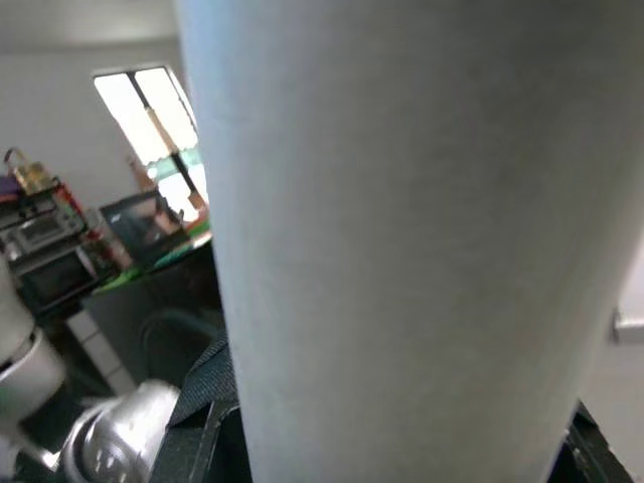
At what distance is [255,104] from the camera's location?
0.04 meters

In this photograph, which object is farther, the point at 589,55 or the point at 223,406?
the point at 223,406

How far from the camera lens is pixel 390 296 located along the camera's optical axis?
1.94 inches

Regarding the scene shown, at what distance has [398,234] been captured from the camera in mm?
45

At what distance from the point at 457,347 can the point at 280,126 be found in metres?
0.03

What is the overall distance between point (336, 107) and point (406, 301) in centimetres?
2.4

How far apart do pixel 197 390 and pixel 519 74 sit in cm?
6.8

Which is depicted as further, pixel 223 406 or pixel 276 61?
pixel 223 406

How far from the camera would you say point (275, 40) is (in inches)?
1.69

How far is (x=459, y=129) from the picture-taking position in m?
0.04

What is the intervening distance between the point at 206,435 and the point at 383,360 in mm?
34

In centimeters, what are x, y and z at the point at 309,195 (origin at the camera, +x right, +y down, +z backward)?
(-0.2, -0.5, -4.6)

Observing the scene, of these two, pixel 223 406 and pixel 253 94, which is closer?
pixel 253 94

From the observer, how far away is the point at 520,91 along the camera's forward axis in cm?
4.4

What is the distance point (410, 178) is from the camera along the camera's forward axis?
0.149 ft

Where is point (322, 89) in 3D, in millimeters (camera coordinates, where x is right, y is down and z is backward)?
(0, -17, -46)

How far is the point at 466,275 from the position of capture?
0.04 meters

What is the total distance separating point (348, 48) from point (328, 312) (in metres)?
0.03

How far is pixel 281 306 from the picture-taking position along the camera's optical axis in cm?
5.1

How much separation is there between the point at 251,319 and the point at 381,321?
0.054 ft

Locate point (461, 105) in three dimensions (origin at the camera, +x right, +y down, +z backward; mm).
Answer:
(15, -14, -43)
